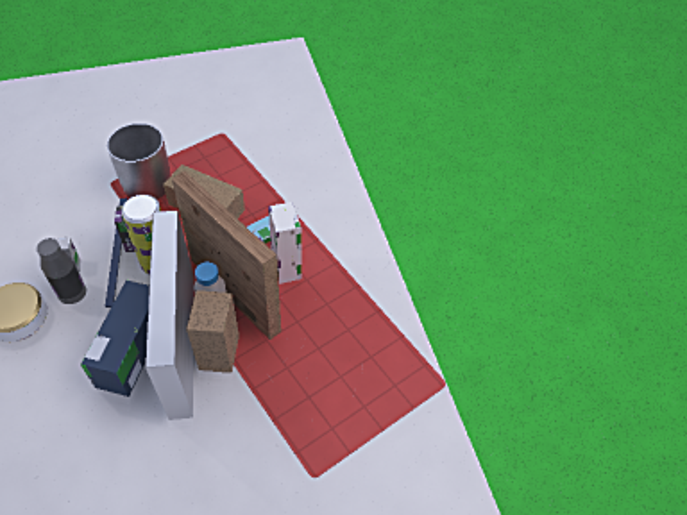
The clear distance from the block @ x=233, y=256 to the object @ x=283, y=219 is 5 centimetres.
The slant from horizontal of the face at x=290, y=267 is 90 degrees.
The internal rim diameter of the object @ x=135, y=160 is 9 centimetres.
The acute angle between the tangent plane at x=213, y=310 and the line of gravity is 90 degrees.
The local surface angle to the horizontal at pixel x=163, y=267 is 0 degrees.
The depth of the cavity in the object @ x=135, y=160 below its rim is 9 centimetres.
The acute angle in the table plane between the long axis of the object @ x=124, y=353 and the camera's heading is 10 degrees.
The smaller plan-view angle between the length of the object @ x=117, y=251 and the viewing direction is 9 degrees.
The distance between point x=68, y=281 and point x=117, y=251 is 11 centimetres.
